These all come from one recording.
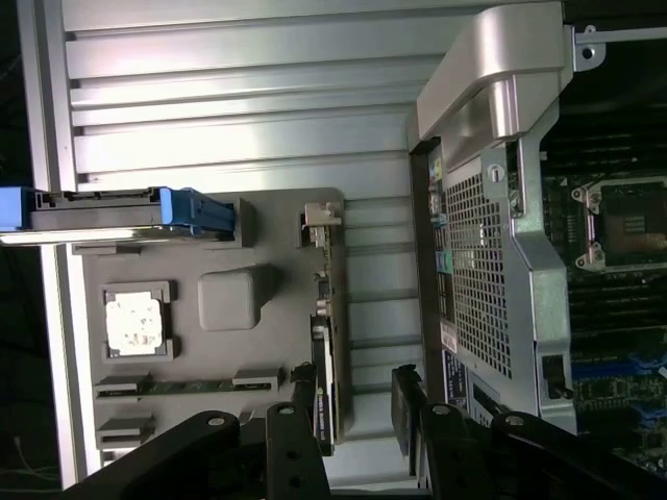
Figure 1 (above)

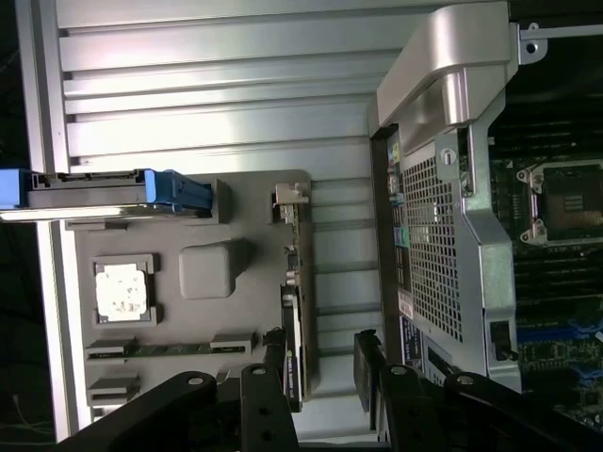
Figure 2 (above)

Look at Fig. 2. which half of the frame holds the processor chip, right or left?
left

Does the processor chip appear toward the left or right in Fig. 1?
left

